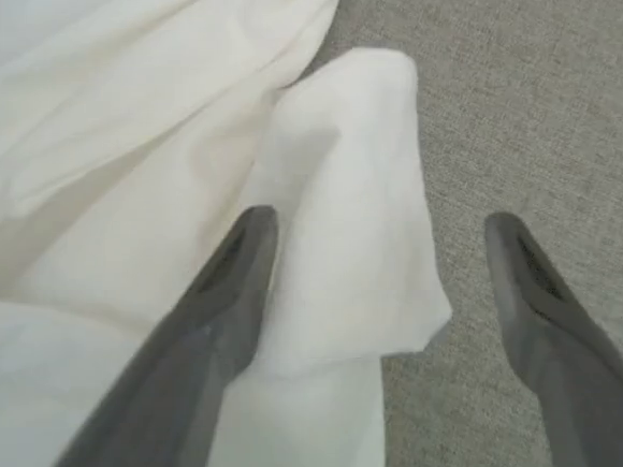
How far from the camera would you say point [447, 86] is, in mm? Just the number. 159
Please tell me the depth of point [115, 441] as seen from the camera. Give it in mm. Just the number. 66
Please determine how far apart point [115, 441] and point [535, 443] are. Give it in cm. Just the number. 11.0
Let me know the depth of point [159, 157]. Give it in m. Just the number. 0.142
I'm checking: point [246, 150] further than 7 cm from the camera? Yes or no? yes
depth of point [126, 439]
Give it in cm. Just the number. 6.7
